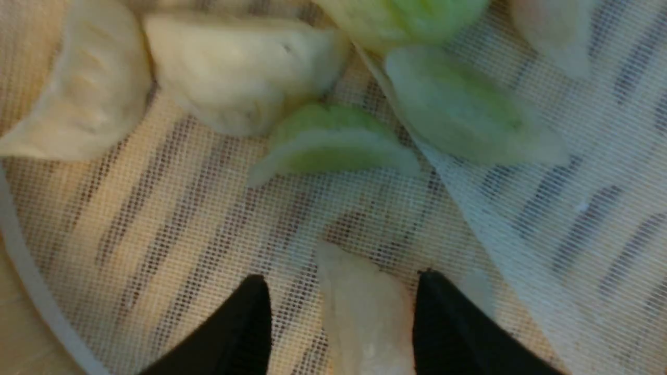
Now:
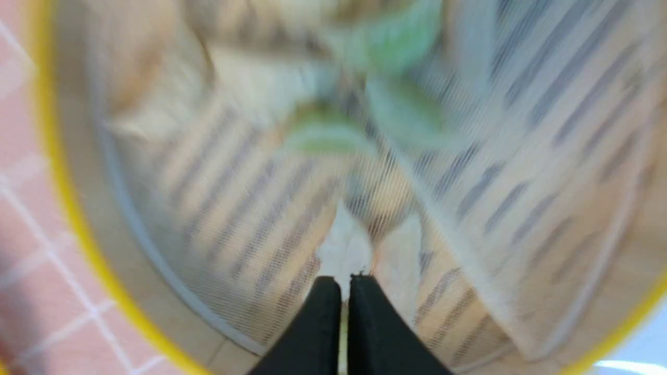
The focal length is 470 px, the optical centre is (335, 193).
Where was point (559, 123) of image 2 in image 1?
out of view
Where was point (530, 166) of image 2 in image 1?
out of view
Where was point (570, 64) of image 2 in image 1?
out of view
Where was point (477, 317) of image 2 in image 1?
out of view
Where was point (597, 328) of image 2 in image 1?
out of view
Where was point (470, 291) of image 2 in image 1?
out of view
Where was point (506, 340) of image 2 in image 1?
out of view
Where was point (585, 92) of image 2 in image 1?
out of view
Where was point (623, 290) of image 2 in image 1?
out of view
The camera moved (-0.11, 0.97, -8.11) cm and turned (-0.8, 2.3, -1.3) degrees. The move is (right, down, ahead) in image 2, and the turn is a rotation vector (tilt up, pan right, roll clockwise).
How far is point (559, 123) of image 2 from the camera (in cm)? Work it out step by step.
Match in image 1: out of view, so can't triangulate
Estimated depth ≈ 20.9 cm
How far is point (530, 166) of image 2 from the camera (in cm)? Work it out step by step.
Match in image 1: out of view, so can't triangulate
Estimated depth ≈ 21.3 cm
